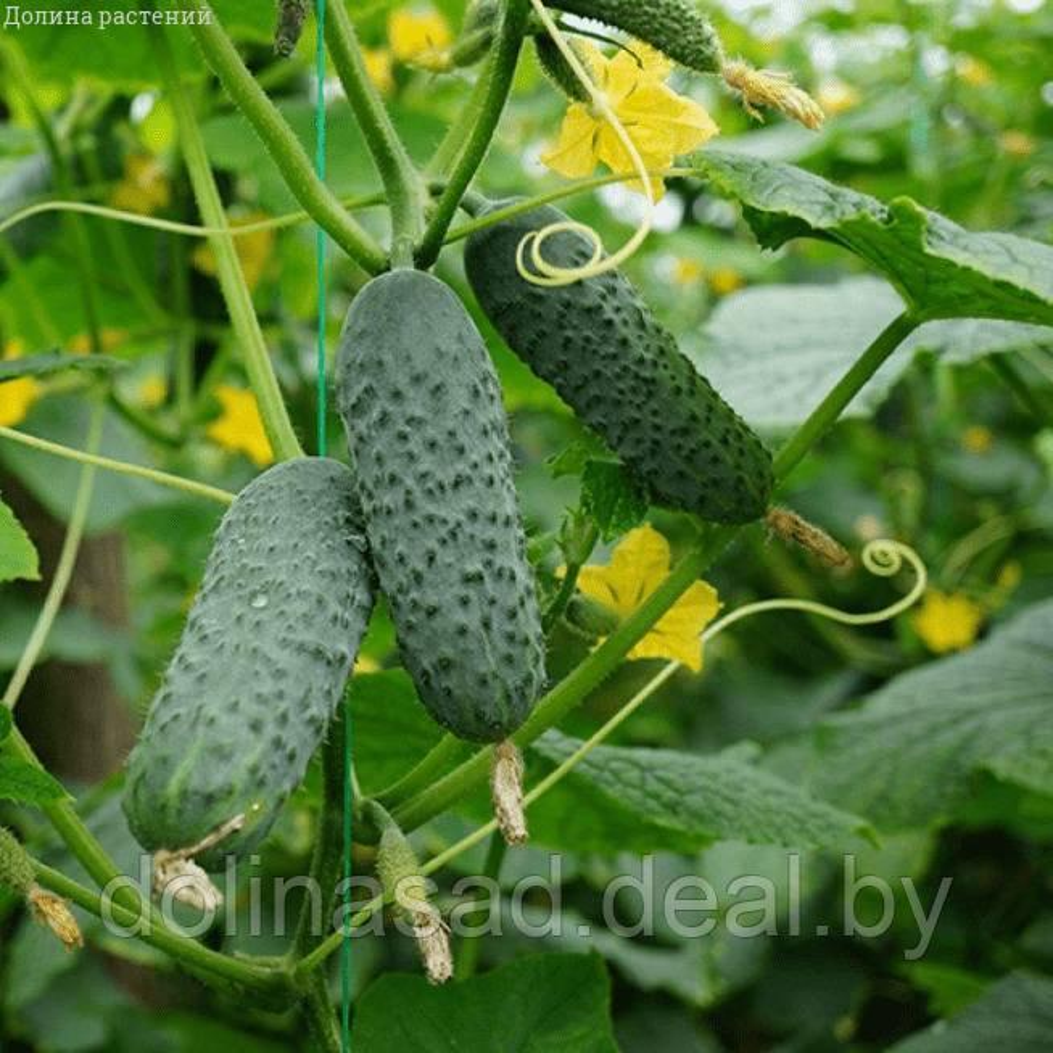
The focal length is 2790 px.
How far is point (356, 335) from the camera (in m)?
0.585
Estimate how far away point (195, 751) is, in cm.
52.3
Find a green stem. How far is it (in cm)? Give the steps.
Position in the image: (656, 601)
Edge pixels: (414, 828), (912, 321)
Size in the image = sqrt((912 - 414)^2 + (828 - 321)^2) = 711 px
Physical size: about 16.5 cm
Distance = focal length * physical size / size in the image = 2790 * 16.5 / 711 = 64.7 cm
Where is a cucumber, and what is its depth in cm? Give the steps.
Position in the image: (440, 503)
Edge pixels: (392, 274), (491, 738)
Size in the image = sqrt((491 - 392)^2 + (738 - 274)^2) = 474 px
Physical size: about 9.6 cm
Distance = focal length * physical size / size in the image = 2790 * 9.6 / 474 = 56.5 cm
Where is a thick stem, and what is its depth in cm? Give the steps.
Position in the image: (227, 255)
Edge pixels: (156, 26), (285, 458)
Size in the image = sqrt((285 - 156)^2 + (458 - 26)^2) = 451 px
Physical size: about 10.7 cm
Distance = focal length * physical size / size in the image = 2790 * 10.7 / 451 = 66.2 cm
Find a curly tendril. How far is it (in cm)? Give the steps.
Position in the image: (875, 564)
Edge pixels: (702, 635), (926, 569)
Size in the image = sqrt((926 - 702)^2 + (635 - 569)^2) = 234 px
Physical size: about 5.9 cm
Distance = focal length * physical size / size in the image = 2790 * 5.9 / 234 = 70.3 cm
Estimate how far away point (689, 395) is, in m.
0.617
